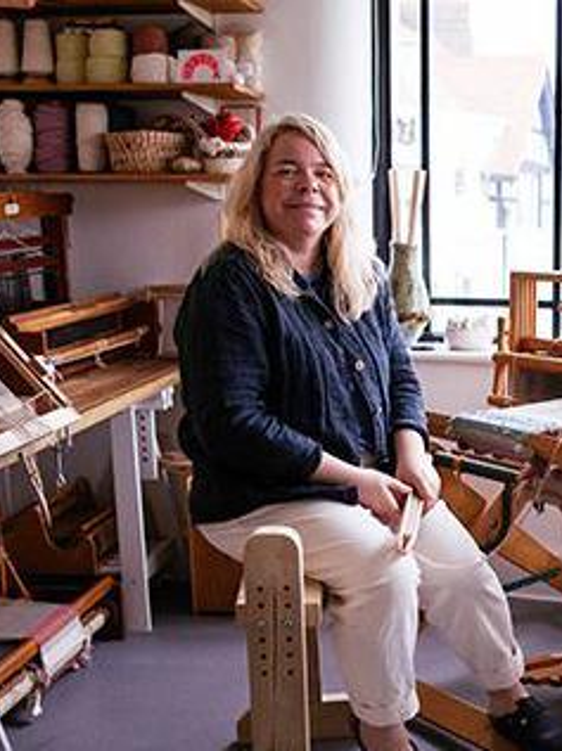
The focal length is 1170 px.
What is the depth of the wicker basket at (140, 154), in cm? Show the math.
Edges: (105, 146), (184, 146)
True span ≈ 21.1 cm
Span in the image = 184 − 105 = 79 px
Distance from the camera = focal length × true span ÷ span in the image = 1170 × 21.1 ÷ 79 = 312.5 cm
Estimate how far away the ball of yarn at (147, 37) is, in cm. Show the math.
Edges: (130, 40), (169, 40)
True span ≈ 10.4 cm
Span in the image = 169 − 130 = 39 px
Distance from the camera = focal length × true span ÷ span in the image = 1170 × 10.4 ÷ 39 = 312.0 cm
